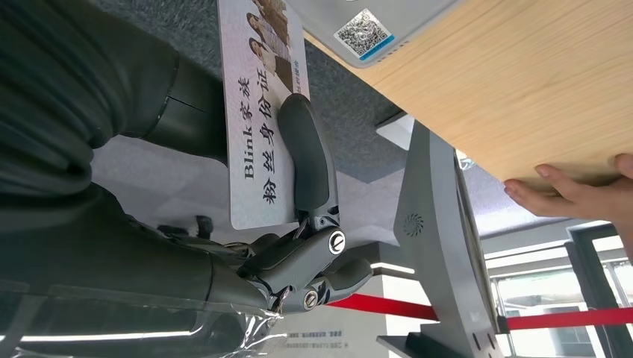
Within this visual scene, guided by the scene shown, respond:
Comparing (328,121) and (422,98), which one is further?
(328,121)

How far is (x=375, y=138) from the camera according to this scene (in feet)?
5.510

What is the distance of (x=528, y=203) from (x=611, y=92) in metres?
0.164

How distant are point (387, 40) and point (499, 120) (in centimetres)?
17.2

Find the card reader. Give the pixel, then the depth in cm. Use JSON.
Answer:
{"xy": [371, 24], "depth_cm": 15.7}

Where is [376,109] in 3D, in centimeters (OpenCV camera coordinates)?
(27.5, -33.7, 145.5)

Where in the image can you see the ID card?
(261, 112)

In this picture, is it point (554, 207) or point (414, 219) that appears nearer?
point (554, 207)

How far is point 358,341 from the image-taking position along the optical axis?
3140 millimetres

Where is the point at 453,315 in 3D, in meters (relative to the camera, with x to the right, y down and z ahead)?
(0.450, 0.432, 1.044)

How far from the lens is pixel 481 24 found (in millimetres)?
195

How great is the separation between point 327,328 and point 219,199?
1981mm

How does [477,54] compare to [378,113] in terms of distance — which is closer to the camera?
[477,54]

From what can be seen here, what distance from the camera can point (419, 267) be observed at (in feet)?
3.928

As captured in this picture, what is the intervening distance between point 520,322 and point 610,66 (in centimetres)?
138.8

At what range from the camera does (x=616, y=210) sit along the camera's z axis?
362 mm

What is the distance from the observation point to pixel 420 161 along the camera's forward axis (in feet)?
4.417

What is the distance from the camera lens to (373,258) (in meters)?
3.454

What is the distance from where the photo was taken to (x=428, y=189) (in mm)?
1274
